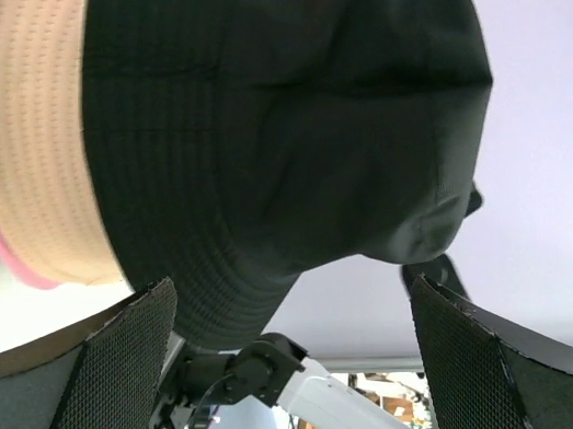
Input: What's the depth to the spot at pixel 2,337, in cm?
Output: 29.8 centimetres.
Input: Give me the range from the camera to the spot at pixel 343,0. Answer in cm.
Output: 18.9 centimetres.
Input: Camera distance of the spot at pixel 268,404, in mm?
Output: 484 millimetres.
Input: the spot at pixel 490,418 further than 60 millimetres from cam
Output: Yep.
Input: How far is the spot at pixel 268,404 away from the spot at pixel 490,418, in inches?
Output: 17.4 inches.
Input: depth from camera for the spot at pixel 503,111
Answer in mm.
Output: 592 millimetres.
